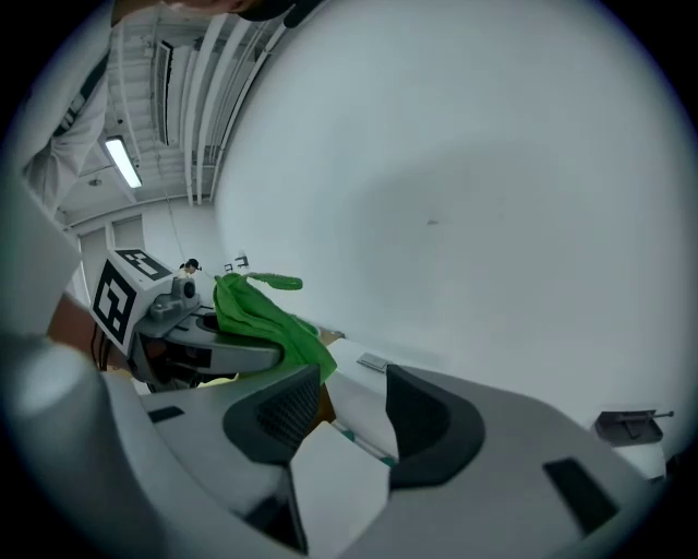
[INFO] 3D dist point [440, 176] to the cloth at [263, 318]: 17.1 inches
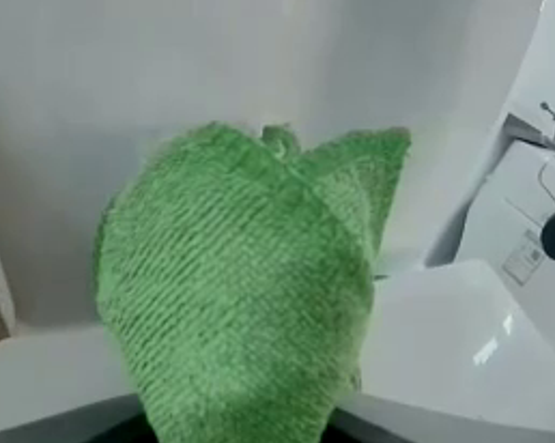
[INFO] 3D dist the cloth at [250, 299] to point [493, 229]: 31.5 inches
